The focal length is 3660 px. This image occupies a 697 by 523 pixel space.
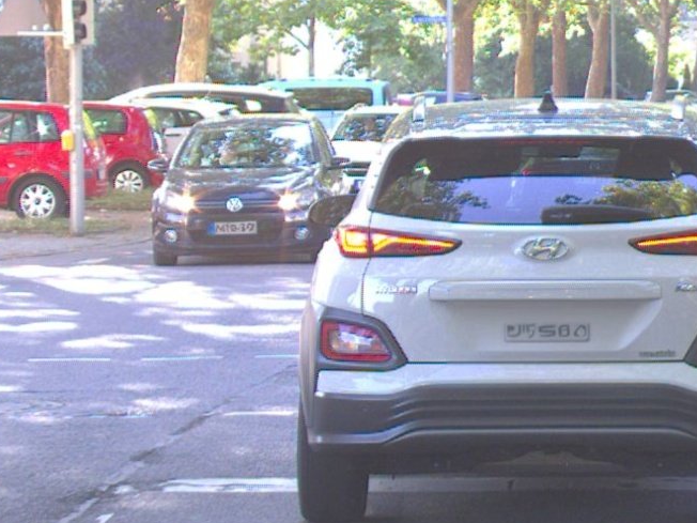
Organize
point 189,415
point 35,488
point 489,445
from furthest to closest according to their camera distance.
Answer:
point 189,415, point 35,488, point 489,445

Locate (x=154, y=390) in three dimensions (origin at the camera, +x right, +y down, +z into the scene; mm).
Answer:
(-1039, 689, 19847)

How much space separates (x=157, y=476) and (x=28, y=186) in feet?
101

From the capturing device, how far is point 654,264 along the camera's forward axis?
40.8 ft

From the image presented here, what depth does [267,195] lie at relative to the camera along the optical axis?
35.6 metres

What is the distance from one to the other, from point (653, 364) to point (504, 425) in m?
0.55

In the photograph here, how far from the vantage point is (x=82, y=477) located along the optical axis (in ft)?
50.5

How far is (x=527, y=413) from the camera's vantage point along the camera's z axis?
40.7ft

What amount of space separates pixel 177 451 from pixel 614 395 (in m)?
4.50

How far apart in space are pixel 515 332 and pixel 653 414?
55 cm

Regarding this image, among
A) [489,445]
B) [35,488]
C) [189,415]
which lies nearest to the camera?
[489,445]

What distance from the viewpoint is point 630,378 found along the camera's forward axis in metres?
12.4

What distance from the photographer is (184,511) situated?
46.0 ft

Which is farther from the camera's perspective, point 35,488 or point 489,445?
point 35,488

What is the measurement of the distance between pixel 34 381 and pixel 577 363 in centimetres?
881

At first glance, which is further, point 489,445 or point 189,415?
point 189,415

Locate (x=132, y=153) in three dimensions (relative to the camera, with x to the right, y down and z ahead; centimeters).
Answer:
(-270, -135, 4605)

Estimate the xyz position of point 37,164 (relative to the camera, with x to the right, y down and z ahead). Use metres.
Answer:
(-3.83, -1.20, 45.73)

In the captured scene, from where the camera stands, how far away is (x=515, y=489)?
13.3 meters

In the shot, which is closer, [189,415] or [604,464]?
[604,464]

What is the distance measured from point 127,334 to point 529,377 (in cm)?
1273

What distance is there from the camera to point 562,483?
13265 mm

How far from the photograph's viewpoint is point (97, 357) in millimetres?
22753
